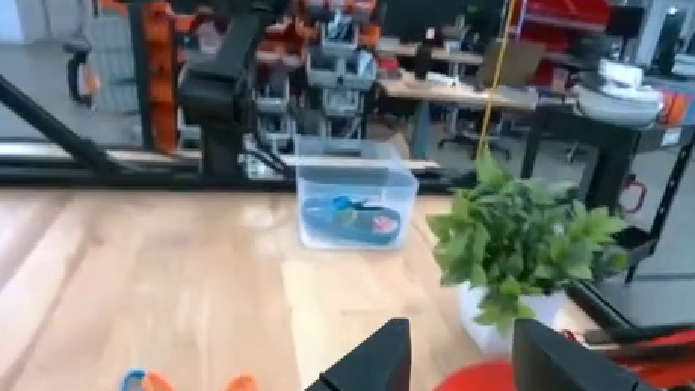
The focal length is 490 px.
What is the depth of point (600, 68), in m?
1.968
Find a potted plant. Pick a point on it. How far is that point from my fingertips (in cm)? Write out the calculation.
Where the fingertips would meet: pixel (460, 336), depth ≈ 10.9 cm
Potted plant: pixel (525, 242), depth ≈ 36.4 cm
Ahead = object depth - fingertip depth = 36.4 - 10.9 = 25.5 cm
Right of the fingertips ≈ 7.3 cm
Down from the fingertips ≈ -2.7 cm
Total distance = √(ahead² + right² + down²) = √(25.5² + 7.3² + (-2.7)²) = 26.7 cm
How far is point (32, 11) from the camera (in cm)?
449.4
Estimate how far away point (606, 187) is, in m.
1.828
